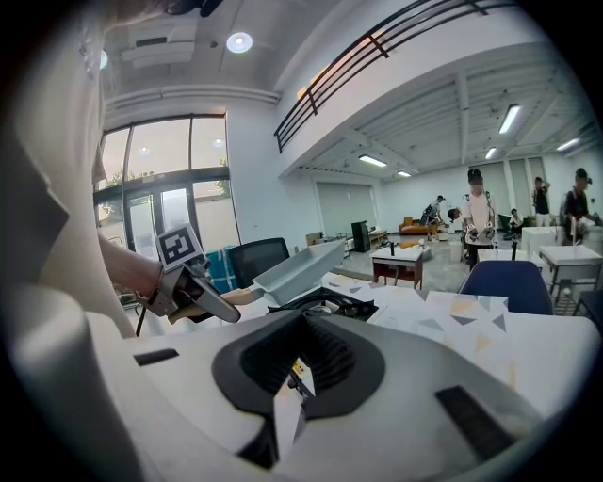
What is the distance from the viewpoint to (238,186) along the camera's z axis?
3090mm

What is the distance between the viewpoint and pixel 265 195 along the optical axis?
11.122 ft

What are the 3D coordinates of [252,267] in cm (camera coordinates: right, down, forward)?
(-38.6, 22.9, 107.0)

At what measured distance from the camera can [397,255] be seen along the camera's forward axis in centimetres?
156.3

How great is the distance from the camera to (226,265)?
2035mm

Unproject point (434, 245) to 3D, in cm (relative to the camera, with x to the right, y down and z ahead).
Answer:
(384.7, 18.9, 323.8)

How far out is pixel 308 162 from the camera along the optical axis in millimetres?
3499

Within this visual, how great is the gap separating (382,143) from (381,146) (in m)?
0.08

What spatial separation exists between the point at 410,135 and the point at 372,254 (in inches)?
112.64

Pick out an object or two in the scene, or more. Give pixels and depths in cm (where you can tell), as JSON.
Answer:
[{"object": "black burner", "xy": [325, 304], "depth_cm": 43.0}, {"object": "pan", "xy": [301, 266]}]

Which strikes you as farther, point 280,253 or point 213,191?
point 213,191

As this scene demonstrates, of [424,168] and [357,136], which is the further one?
[424,168]

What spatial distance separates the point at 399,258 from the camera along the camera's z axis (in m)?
1.51

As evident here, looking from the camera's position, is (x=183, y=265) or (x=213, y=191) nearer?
(x=183, y=265)

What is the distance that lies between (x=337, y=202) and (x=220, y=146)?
12.696ft

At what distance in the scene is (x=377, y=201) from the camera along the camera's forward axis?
5.52 m

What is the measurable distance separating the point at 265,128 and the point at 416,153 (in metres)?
4.44

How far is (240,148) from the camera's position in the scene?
3.04m
